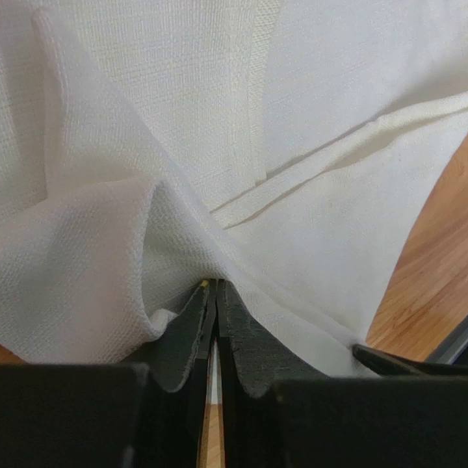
Taken left-right from the claw, the cloth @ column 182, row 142 is located 0.010 m left.
Counting only the direction the gripper points, the cloth is ahead of the jaw tips by 0.027 m.
